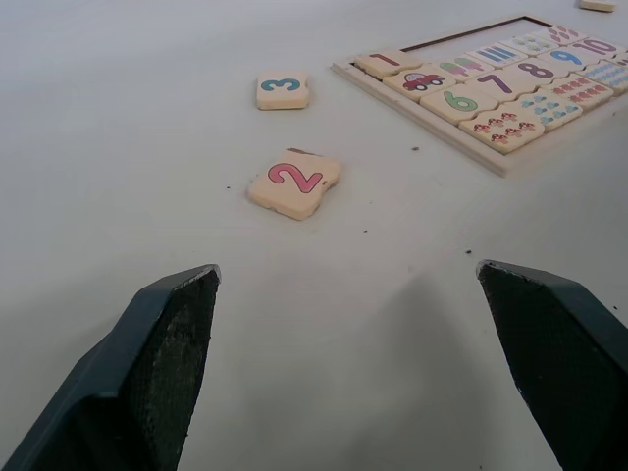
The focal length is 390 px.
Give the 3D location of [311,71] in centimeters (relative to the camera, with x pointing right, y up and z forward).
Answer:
(-0.1, 10.0, 23.3)

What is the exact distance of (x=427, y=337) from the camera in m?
0.114

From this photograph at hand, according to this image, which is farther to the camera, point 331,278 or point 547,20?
point 547,20

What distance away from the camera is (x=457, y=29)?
0.294 meters

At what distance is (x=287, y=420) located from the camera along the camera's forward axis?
96 millimetres

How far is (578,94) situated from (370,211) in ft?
0.544

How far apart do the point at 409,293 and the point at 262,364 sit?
51 mm

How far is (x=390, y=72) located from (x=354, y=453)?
0.665 feet

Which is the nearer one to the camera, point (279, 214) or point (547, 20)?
point (279, 214)

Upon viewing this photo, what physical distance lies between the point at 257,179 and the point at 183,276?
78 mm

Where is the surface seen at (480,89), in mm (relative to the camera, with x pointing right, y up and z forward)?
(95, 83, 217)

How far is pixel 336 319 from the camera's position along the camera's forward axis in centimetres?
11.6

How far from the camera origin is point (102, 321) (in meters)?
0.112

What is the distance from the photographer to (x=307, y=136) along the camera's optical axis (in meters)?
0.184

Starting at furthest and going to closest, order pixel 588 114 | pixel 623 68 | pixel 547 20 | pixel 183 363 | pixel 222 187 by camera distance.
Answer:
pixel 547 20
pixel 623 68
pixel 588 114
pixel 222 187
pixel 183 363

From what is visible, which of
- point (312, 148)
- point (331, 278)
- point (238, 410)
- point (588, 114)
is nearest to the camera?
point (238, 410)

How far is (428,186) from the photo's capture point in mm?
162

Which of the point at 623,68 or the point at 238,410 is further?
the point at 623,68

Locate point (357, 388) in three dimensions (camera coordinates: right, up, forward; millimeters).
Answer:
(12, -40, 103)

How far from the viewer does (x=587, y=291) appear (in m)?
0.074

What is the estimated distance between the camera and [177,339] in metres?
0.072

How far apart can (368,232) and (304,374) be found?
0.193 feet

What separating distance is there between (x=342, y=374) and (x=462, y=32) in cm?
28.7
